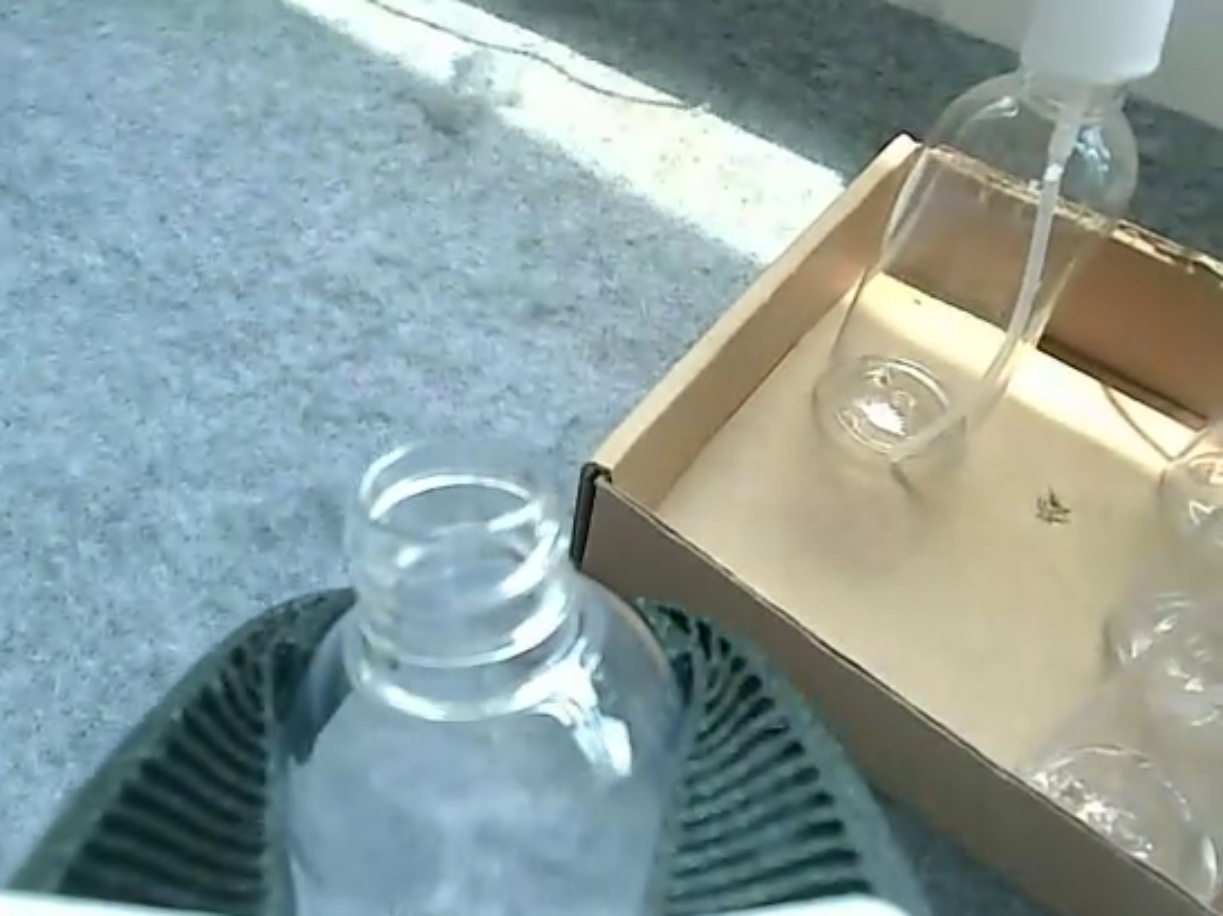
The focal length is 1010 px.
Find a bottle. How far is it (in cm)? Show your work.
Position in the image: (1031, 151)
Edge pixels: (941, 118), (1112, 225)
Apparent size = sqrt((1112 - 941)**2 + (225 - 118)**2) = 202 px
True size ~ 4.0 cm
Depth = focal length * true size / apparent size = 1010 * 4.0 / 202 = 20.0 cm
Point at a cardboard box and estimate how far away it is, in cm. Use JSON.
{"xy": [937, 610], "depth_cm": 23.3}
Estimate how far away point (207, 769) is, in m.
0.091
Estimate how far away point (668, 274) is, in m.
0.301
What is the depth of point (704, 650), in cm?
10.9
